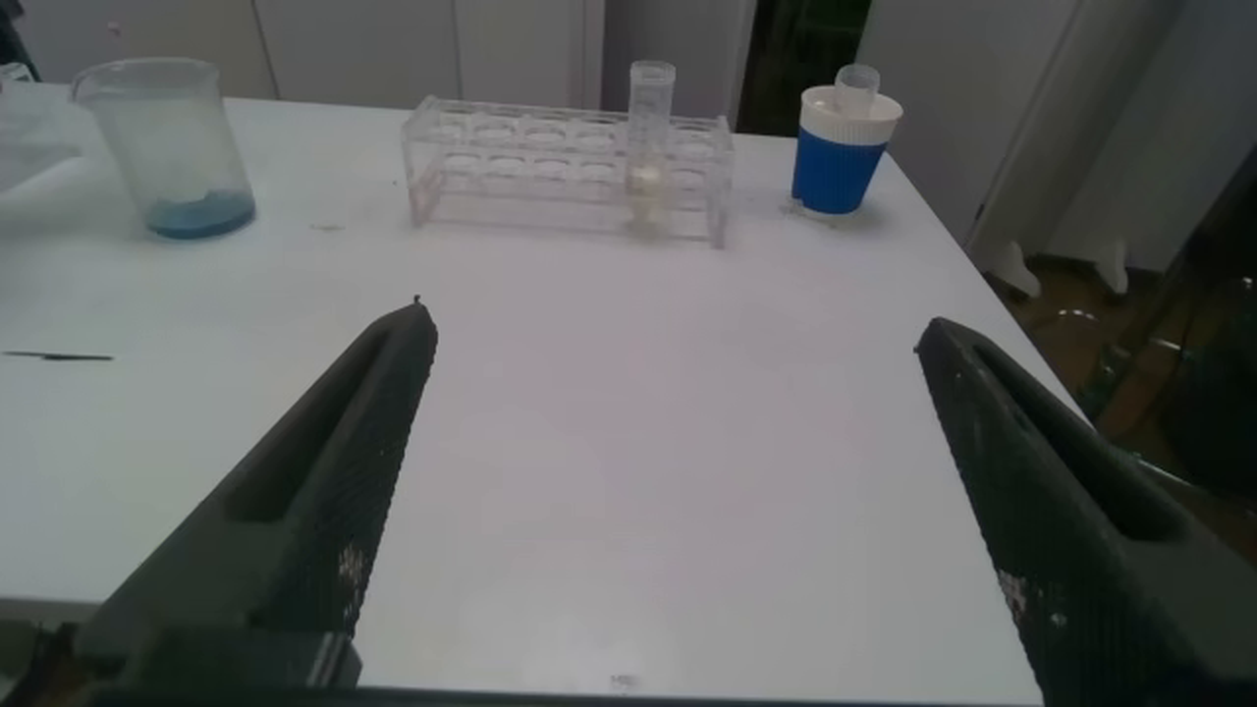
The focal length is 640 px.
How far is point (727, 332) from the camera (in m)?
0.41
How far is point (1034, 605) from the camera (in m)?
0.09
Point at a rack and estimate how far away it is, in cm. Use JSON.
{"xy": [566, 167], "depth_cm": 50.5}
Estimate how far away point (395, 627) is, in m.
0.25
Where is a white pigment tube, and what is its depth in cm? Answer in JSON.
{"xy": [653, 144], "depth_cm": 46.5}
